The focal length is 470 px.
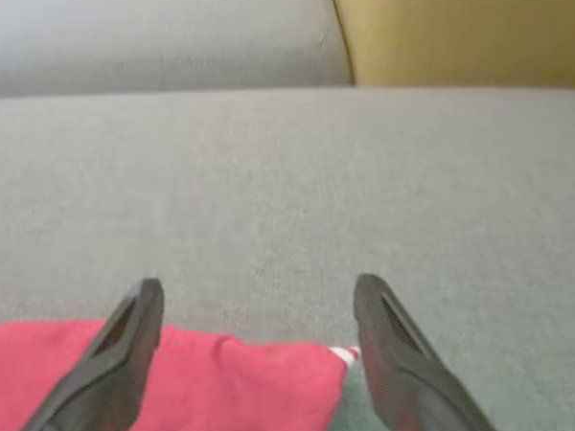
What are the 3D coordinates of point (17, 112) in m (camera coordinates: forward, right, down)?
(0.387, -0.227, -0.087)

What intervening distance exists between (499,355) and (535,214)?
105 mm

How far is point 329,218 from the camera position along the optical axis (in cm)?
26.8

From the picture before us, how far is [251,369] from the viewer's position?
0.17 m

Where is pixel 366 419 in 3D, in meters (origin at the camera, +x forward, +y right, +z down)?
(0.184, 0.031, 0.081)

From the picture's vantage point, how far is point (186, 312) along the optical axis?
219 mm

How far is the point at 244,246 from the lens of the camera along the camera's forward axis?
252 millimetres

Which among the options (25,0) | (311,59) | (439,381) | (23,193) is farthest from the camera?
(25,0)

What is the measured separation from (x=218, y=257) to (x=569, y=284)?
0.17m

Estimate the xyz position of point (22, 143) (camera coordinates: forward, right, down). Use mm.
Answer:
(339, -196, -54)

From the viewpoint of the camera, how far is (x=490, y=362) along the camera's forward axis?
20.3cm

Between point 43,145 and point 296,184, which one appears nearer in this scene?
point 296,184

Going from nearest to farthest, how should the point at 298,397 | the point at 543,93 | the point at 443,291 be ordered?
the point at 298,397
the point at 443,291
the point at 543,93

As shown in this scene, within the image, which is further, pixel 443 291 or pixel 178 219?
pixel 178 219

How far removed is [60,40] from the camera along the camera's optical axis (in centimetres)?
58.1

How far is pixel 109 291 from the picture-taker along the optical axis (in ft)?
0.75

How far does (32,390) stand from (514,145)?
322mm

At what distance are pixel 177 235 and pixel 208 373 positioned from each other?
10.3cm

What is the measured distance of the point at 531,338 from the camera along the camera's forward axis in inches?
8.38

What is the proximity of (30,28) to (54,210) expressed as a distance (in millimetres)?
447

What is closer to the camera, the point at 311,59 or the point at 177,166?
the point at 177,166

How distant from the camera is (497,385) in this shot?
19.6 centimetres

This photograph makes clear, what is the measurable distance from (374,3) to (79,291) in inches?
18.39
